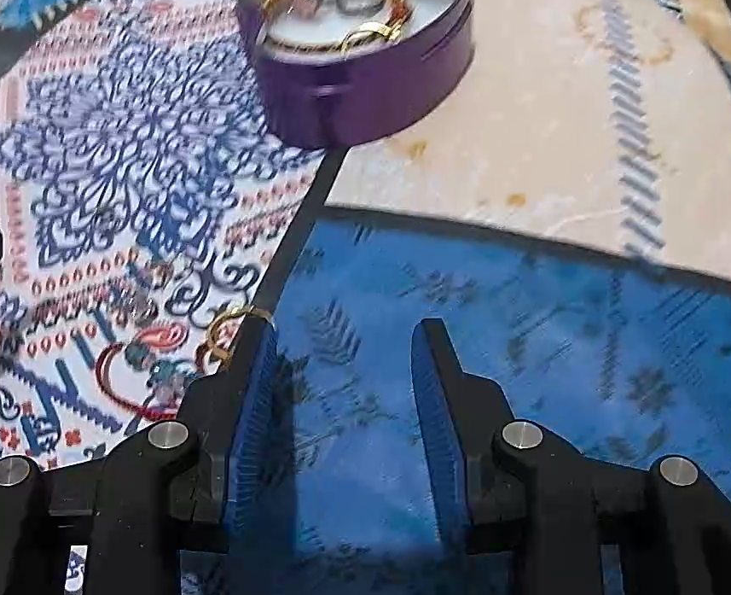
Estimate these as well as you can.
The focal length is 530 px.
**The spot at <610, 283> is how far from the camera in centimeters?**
Approximately 13.7 centimeters.

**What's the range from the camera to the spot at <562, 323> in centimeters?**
Approximately 13.2 centimeters.

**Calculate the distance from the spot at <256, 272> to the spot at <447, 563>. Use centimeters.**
Approximately 9.5 centimeters.

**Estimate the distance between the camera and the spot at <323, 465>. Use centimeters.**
Approximately 12.0 centimeters.

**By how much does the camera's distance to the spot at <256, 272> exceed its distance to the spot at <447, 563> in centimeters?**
Approximately 4.7 centimeters.

